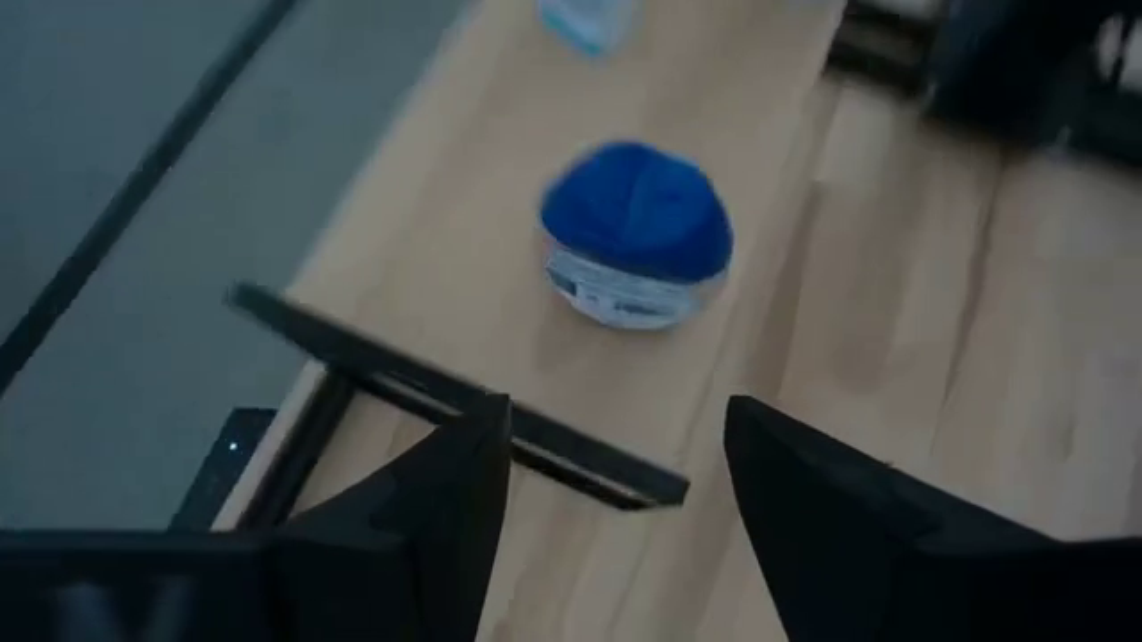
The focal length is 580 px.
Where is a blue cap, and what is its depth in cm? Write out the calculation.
Location: (632, 213)
Endpoints: (559, 180), (731, 244)
Span in the image = sqrt((731 - 559)^2 + (244 - 180)^2) = 184 px
True span ≈ 6.3 cm
Distance from the camera = focal length * true span / span in the image = 580 * 6.3 / 184 = 19.9 cm
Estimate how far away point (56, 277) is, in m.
1.333
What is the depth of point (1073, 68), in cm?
44.5
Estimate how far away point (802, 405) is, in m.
0.411
